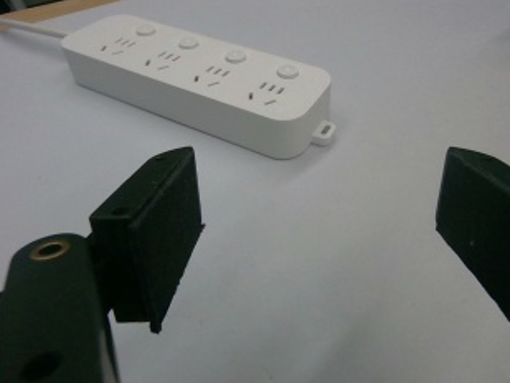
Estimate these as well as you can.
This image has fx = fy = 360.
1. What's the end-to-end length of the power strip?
20.3 cm
